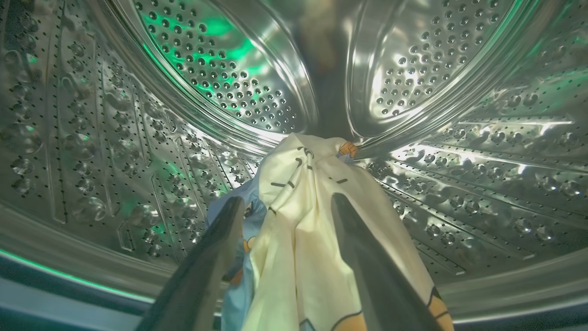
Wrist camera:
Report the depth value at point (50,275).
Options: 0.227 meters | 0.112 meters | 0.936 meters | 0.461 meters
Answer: 0.112 meters
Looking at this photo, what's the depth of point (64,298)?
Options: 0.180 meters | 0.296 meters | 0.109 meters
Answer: 0.109 meters
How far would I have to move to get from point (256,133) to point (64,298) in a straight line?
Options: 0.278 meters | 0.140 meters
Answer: 0.278 meters
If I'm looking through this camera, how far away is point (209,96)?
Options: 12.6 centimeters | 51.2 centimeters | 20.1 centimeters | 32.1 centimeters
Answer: 32.1 centimeters
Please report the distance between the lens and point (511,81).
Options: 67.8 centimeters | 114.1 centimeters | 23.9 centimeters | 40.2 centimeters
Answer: 23.9 centimeters
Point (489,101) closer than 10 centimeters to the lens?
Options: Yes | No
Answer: No
